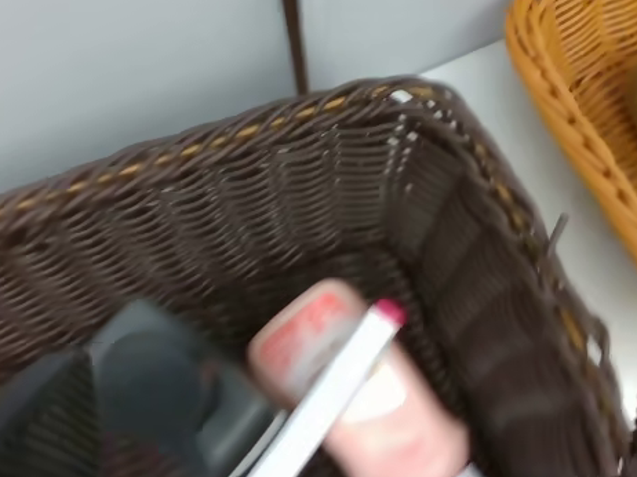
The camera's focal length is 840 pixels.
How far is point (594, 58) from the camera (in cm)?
41.0
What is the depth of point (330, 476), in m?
0.36
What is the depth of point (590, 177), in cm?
34.2
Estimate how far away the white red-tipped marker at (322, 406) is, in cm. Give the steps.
True size ~ 1.6 cm
Endpoints: (305, 394), (338, 418)
Size in pixels = sqrt((338 - 305)**2 + (418 - 394)**2) = 41 px
Depth = focal length * true size / size in pixels = 840 * 1.6 / 41 = 32.8 cm
